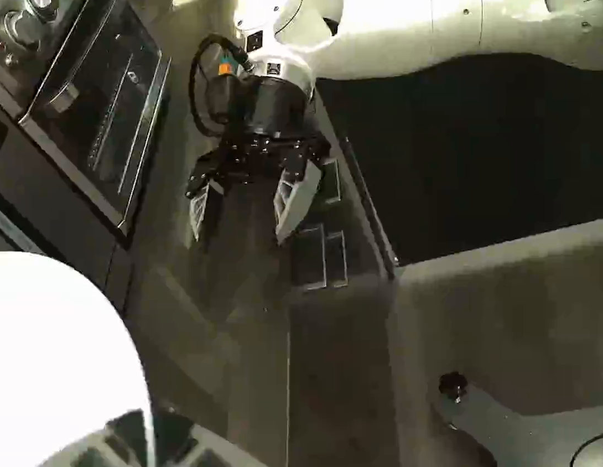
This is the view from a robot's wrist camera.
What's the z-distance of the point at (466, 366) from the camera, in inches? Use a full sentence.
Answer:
The point at (466, 366) sits 53.7 inches from the camera.
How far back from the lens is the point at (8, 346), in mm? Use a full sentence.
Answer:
Relative to the camera, the point at (8, 346) sits at a depth of 159 millimeters.
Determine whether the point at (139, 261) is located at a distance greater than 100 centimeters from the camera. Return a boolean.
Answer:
false
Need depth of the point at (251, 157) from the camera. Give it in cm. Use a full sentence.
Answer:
The point at (251, 157) sits 53.4 centimeters from the camera.
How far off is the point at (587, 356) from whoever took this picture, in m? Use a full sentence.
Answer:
The depth of the point at (587, 356) is 1.299 meters.
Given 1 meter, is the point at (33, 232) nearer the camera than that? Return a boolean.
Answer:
true
